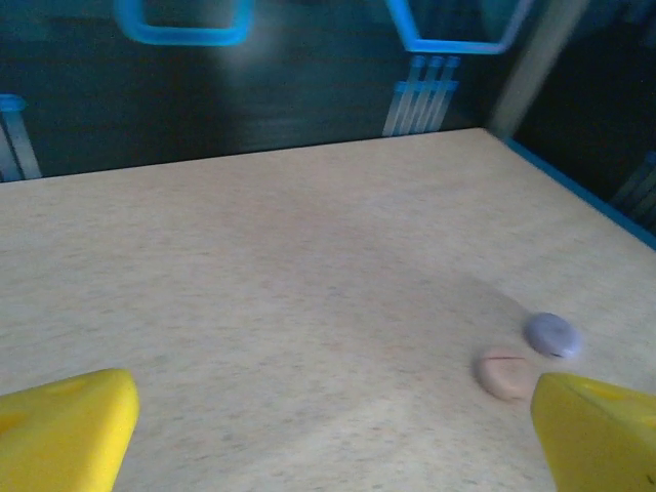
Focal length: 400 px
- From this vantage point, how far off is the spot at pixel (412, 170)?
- approximately 24.1 in
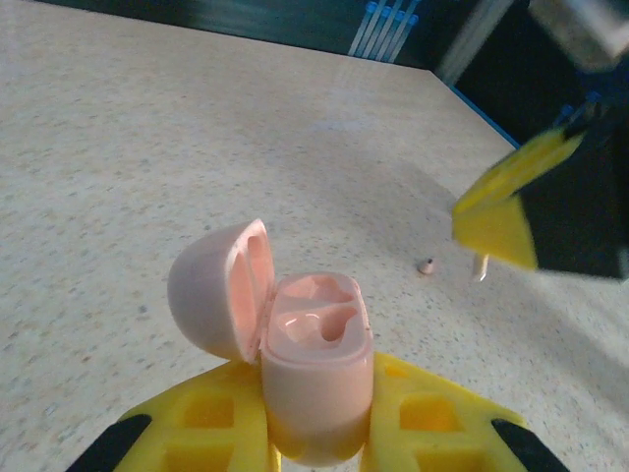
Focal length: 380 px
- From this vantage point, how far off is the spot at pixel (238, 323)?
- approximately 2.5 in
